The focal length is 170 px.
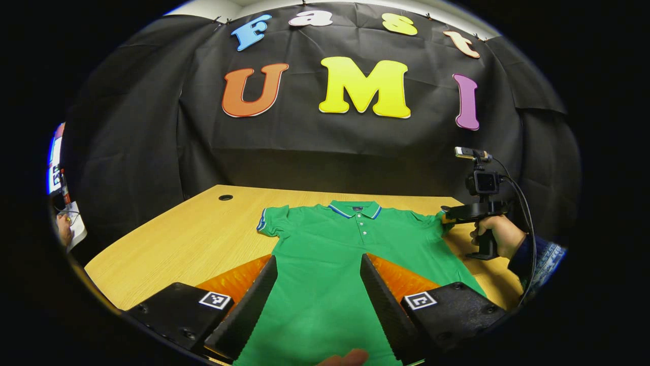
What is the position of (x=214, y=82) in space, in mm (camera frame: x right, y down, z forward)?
(-483, -527, 458)

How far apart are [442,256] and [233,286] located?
36.5 centimetres

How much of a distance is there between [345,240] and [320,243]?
0.057 meters

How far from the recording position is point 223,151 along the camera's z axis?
602mm

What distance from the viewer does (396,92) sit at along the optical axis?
1.521 ft

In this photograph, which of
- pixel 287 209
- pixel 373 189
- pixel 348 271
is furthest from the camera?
pixel 373 189

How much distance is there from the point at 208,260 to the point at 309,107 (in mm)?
589

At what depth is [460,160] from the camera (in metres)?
0.515

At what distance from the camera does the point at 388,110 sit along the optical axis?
49.4 centimetres

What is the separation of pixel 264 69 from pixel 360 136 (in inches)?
19.47

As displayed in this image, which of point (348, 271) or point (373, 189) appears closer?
point (348, 271)

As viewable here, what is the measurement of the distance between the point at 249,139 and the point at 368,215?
0.531 m

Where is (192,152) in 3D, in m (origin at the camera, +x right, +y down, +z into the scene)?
(-0.610, -0.177, 0.572)

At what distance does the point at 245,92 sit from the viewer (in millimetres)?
502

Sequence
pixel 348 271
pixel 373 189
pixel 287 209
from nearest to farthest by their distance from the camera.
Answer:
pixel 348 271
pixel 287 209
pixel 373 189

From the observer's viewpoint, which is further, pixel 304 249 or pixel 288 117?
pixel 288 117

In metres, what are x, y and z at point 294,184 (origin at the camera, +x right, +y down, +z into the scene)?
(-0.111, -0.005, 0.631)

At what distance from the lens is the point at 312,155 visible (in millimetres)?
584

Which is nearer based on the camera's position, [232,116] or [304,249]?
[304,249]

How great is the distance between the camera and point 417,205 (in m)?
0.529

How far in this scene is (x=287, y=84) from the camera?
0.490m

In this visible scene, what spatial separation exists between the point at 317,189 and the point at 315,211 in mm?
175

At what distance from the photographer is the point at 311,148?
0.566m
